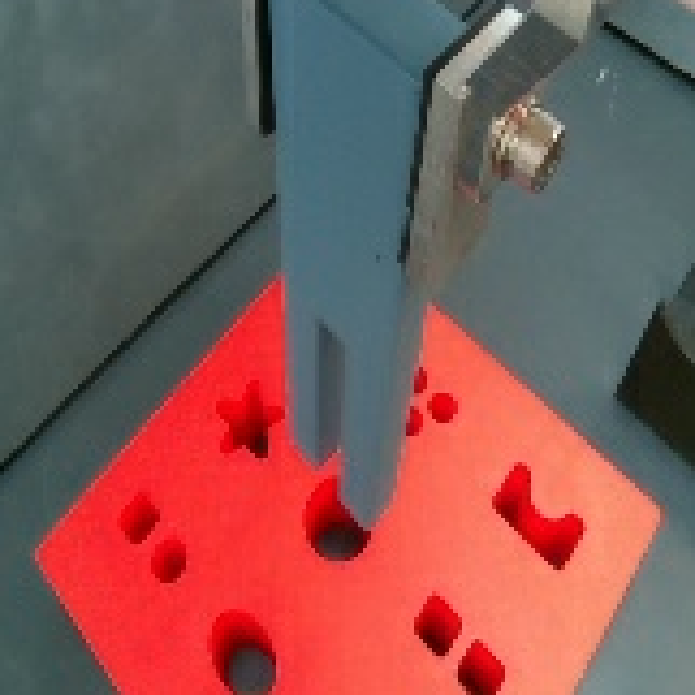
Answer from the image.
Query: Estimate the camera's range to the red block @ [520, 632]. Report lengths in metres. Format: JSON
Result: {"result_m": 0.326}
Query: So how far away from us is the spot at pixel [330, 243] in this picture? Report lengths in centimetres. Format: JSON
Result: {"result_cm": 15.7}
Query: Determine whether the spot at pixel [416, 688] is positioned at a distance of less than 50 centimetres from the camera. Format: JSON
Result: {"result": true}
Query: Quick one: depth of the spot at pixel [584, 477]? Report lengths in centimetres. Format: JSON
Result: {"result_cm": 35.8}
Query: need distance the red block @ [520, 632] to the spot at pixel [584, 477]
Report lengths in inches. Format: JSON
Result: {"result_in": 2.9}
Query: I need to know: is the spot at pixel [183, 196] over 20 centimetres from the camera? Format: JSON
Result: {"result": true}
